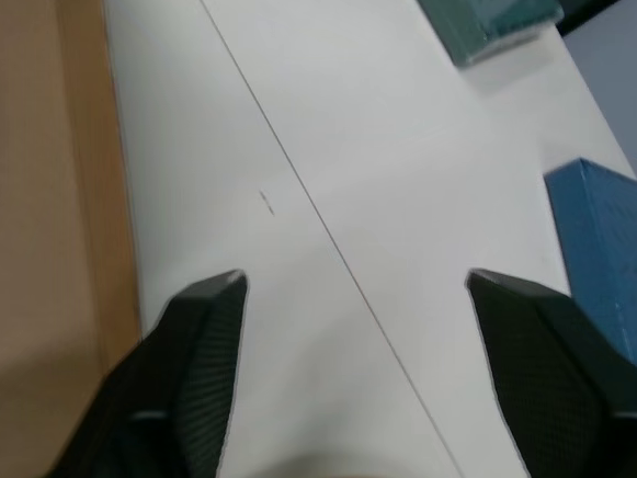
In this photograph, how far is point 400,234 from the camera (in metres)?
0.25

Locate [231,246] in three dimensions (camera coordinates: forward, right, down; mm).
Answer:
(193, -38, 3)

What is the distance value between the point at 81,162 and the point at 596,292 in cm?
33.9

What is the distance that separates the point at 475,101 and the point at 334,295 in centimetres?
22.3

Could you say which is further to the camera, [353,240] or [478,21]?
[478,21]

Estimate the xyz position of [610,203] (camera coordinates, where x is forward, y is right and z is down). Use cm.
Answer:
(34.4, 23.8, -2.9)

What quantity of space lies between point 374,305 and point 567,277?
0.653 ft

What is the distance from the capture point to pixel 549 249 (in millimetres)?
333

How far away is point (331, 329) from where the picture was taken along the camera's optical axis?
0.21 m

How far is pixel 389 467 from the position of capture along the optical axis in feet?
0.65

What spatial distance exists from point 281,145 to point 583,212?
25.0cm

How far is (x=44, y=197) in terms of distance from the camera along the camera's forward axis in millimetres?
152

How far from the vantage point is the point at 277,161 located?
8.75 inches

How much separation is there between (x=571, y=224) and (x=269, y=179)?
0.841 feet

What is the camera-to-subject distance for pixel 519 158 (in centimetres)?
35.2

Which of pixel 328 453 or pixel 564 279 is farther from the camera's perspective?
pixel 564 279

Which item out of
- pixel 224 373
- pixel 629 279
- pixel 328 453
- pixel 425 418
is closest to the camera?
pixel 224 373

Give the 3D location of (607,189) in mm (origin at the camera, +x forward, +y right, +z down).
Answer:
(349, 239, -41)

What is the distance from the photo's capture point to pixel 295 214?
21.8 centimetres

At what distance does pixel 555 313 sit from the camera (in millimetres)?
70

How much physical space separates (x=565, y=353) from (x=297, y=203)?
0.17m

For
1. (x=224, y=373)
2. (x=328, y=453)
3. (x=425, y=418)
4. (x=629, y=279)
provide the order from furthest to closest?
(x=629, y=279) → (x=425, y=418) → (x=328, y=453) → (x=224, y=373)

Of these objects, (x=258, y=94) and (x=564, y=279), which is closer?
(x=258, y=94)
